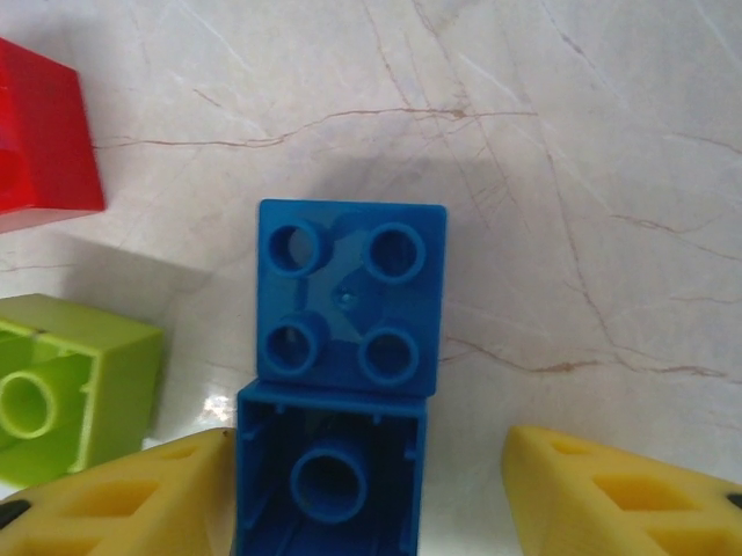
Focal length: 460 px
Q1. Someone told to hand over the left one of the green lego at (x=78, y=364) and the blue lego at (x=351, y=271), as seen in this photo, gives the green lego at (x=78, y=364). Was that wrong?
A. no
B. yes
A1. A.

Q2. To give the blue lego at (x=351, y=271) more sideways clearance from the green lego at (x=78, y=364), which way should the blue lego at (x=351, y=271) be slid in the image, left or right?
A. left
B. right
A2. B.

